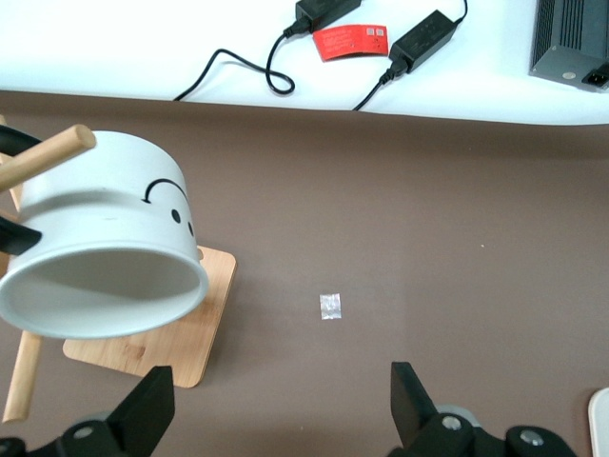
how far do the fingers have to go forward to get to the wooden block @ (x=181, y=345)
=> about 0.253 meters
In this wrist-cam shot, is the wooden block @ (x=181, y=345) on the left or the right side of the fingers?
=> left
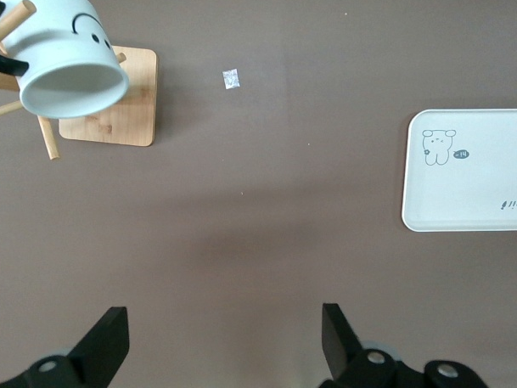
how far do the fingers have to go forward to get to the cup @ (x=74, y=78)
=> about 0.206 meters
In this wrist-cam shot, is the cup on the left or the right side of the fingers?
=> left
